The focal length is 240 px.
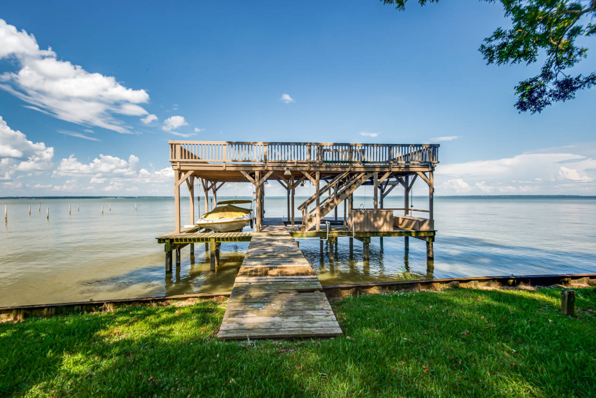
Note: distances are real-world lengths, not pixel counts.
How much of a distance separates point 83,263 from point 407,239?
20.5m

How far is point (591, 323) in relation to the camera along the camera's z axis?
14.2 ft

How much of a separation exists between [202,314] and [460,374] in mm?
4612

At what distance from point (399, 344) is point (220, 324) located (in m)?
3.22

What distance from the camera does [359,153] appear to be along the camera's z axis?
13695 mm

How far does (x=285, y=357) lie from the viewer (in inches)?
132

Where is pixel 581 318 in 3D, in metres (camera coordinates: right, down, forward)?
(5.48, 2.30, 4.64)

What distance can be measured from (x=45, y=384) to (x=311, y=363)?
10.8 feet

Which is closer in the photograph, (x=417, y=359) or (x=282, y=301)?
(x=417, y=359)

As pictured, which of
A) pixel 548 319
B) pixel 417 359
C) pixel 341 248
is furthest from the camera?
pixel 341 248

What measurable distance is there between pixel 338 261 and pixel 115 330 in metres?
12.4

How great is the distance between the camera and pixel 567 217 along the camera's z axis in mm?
42906

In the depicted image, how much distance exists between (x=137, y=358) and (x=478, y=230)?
3433cm

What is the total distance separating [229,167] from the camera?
12898 mm

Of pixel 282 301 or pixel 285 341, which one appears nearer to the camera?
pixel 285 341

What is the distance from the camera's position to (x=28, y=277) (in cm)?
1157

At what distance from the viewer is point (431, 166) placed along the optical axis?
13516mm

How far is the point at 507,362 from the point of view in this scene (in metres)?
3.23

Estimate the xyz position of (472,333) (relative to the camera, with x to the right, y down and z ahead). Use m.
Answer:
(2.91, 2.25, 4.01)

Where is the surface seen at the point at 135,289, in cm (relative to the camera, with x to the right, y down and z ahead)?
(-697, 388, 1034)

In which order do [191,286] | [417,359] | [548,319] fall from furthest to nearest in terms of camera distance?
[191,286] > [548,319] > [417,359]

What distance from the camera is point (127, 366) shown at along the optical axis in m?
3.22

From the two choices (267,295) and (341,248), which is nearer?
(267,295)
